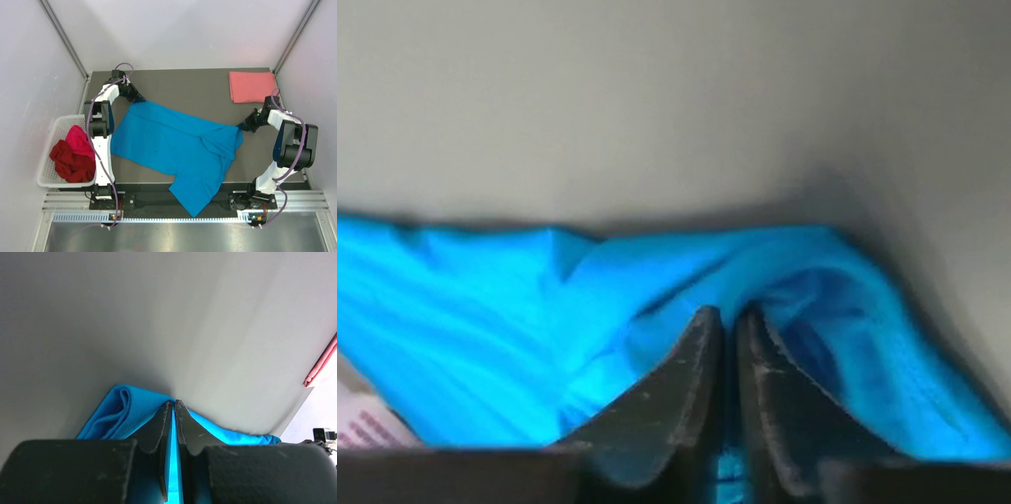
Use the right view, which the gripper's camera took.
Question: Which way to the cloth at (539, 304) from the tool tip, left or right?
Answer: left

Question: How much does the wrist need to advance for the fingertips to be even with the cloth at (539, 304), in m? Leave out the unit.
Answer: 0.059

